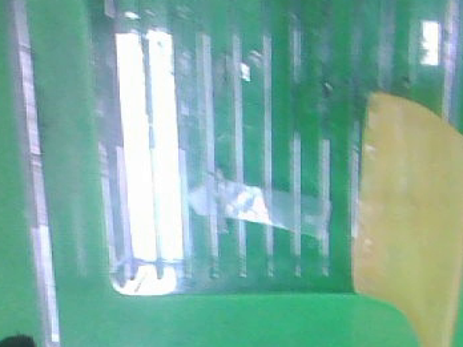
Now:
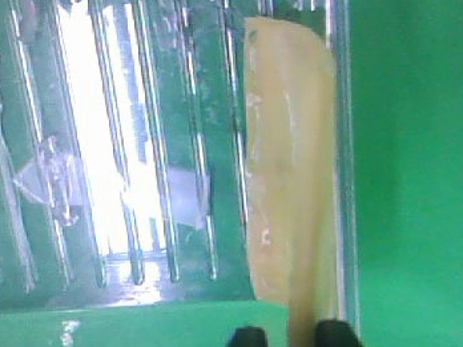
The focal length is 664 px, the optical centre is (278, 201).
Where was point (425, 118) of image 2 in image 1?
out of view
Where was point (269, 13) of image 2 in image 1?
[387, 90]
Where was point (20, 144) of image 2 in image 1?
[197, 173]
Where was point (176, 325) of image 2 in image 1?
[294, 309]
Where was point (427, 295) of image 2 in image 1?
out of view
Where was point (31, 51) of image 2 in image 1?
[213, 108]
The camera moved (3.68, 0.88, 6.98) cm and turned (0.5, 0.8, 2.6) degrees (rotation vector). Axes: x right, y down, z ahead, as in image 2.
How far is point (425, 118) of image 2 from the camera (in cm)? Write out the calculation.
Same point in image 1: out of view, so can't triangulate
Estimated depth ≈ 18.2 cm
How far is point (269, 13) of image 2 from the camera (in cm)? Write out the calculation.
Same point in image 1: (387, 90)
Lens distortion: small
With the camera's turn undone = (387, 90) rotated by (-0.5, -0.8, -2.6) degrees = (372, 92)
Disparity in x = 372 - 269 = 103 px
Pixels from centre = 372 - 278 = 94 px
Depth = (focal length · move right - pixels from centre · move ahead) / disparity = (664 · 3.68 - 94 · 6.98) / 103 = (2443.52 - 656.12) / 103 = 1787.4 / 103 = 17.4 cm
